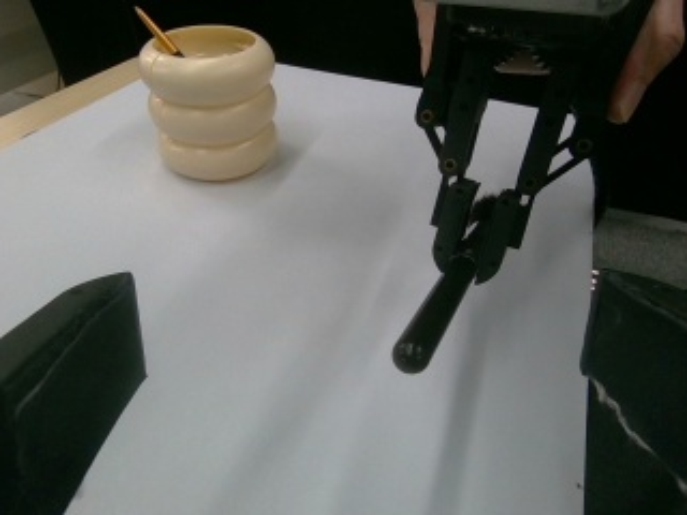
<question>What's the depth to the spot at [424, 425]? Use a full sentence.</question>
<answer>From where the picture was taken, the spot at [424, 425] is about 0.231 m away.</answer>
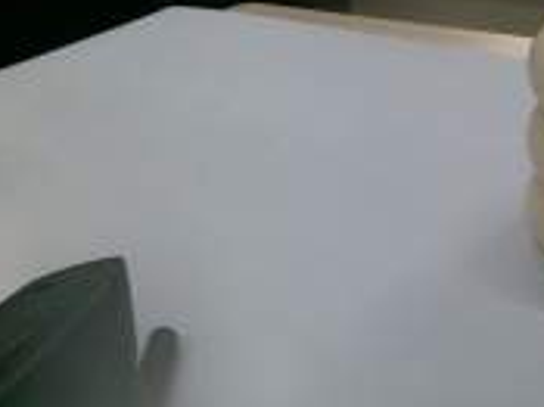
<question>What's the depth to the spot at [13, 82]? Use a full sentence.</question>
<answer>From where the picture was taken, the spot at [13, 82] is about 0.617 m away.</answer>
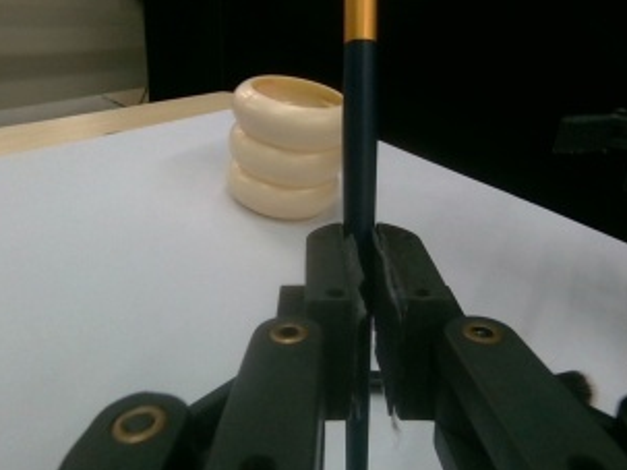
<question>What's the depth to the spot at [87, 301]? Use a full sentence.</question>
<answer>From where the picture was taken, the spot at [87, 301] is about 0.270 m away.</answer>
